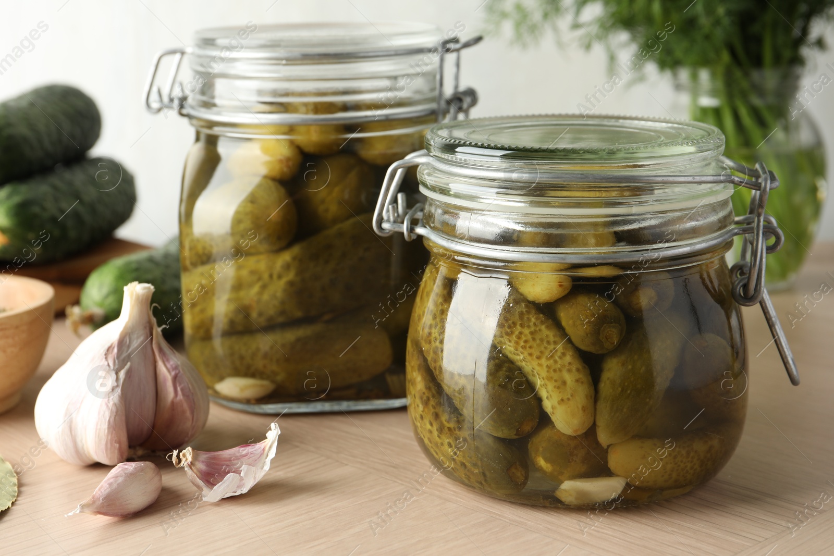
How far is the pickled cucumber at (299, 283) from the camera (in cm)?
61.4
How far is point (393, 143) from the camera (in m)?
0.618
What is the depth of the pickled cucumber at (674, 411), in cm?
54.2
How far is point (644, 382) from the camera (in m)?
0.536
